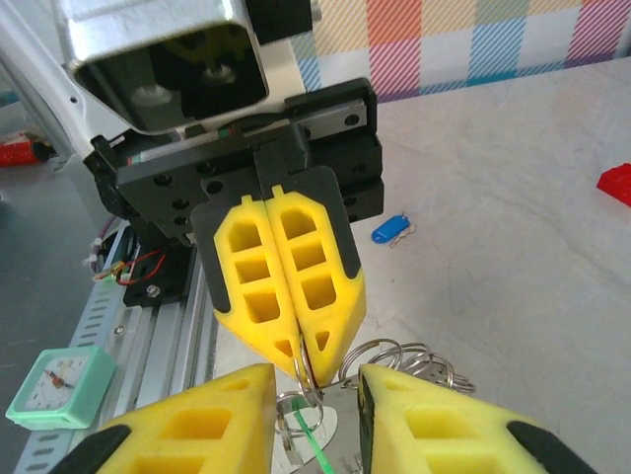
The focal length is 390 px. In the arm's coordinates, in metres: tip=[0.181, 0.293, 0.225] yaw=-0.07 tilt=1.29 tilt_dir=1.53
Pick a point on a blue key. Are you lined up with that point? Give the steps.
Blue key: pixel (395, 224)
Spot straight below the gripper: below the image
Offset right in the image ≈ 0.068 m
Offset up in the image ≈ 0.280 m
Image right, in the arm's axes = (cos(yaw), sin(yaw)) = (cos(-0.07), sin(-0.07)) = (0.998, -0.070)
Image up, in the arm's axes = (-sin(yaw), cos(yaw)) = (0.070, 0.998)
Move = offset right * image right + offset up * image up = 0.068 * (0.998, -0.070) + 0.280 * (0.070, 0.998) = (0.087, 0.275) m
Target = tip + move = (0.181, 0.293) + (0.087, 0.275) = (0.268, 0.568) m
Distance to move = sqrt(0.087^2 + 0.275^2) = 0.288 m
Lined up (within 0.02 m)? 0.288 >= 0.02, so no
